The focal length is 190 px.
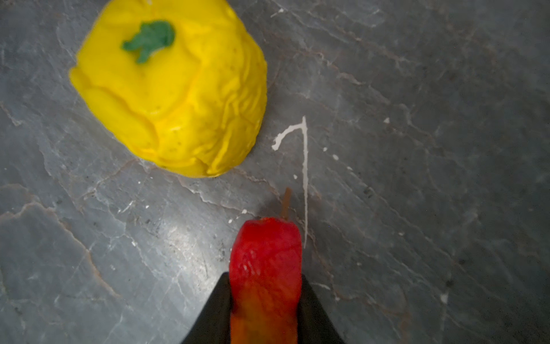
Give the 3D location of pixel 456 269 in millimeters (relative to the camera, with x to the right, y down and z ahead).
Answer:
(100, 48, 101)

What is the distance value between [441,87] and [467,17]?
3.8 cm

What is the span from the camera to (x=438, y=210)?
4.05 inches

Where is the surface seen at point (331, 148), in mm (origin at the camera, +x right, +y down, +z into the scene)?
(37, -12, 109)

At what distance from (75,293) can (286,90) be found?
17.8 centimetres

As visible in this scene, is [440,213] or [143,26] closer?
[143,26]

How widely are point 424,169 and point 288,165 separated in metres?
0.074

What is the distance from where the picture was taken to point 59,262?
124 mm

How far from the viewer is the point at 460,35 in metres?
0.105

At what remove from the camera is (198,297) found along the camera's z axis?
11.4 cm

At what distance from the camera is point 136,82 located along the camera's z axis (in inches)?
2.11

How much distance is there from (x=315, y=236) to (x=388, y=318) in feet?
0.180

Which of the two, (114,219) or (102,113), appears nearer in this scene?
(102,113)

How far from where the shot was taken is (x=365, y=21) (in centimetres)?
11.0

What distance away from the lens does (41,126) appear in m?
0.129

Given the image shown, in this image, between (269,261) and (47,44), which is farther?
(47,44)

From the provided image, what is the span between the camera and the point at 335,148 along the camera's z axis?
0.109m
